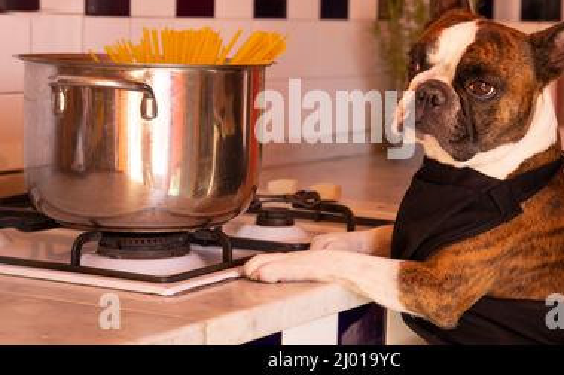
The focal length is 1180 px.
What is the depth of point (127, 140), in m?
1.291
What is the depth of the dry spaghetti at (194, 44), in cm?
141.3
